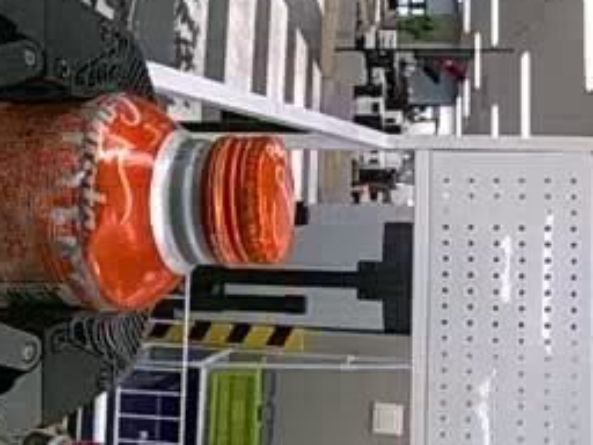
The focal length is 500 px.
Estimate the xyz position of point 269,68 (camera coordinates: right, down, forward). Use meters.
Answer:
(-0.226, -1.351, 4.368)

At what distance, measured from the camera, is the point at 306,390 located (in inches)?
85.41

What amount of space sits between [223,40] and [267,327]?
6.652ft

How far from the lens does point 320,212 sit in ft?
6.74

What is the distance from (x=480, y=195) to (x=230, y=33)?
326.8cm

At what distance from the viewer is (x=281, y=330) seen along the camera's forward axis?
219.7 cm

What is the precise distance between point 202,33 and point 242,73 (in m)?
0.71

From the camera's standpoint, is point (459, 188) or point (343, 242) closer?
point (459, 188)

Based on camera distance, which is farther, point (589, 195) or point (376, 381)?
point (376, 381)

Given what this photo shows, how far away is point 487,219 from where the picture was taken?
1.620ft

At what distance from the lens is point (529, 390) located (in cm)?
48.3

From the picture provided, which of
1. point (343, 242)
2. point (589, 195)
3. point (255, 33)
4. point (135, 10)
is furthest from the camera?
point (255, 33)

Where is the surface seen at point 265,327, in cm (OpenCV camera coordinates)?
(-13.1, 45.8, 222.2)

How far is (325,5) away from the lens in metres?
6.57

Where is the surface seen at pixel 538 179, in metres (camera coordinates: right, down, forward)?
(0.243, -0.043, 0.485)

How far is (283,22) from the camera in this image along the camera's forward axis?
187.10 inches

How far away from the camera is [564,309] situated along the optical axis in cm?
47.7

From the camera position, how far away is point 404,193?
8.63 meters

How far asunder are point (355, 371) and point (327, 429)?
0.27 metres

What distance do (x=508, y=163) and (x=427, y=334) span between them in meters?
0.19

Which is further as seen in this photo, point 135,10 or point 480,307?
point 135,10

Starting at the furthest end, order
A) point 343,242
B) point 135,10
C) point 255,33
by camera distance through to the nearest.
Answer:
point 255,33 → point 135,10 → point 343,242

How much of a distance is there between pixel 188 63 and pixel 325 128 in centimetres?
261.5
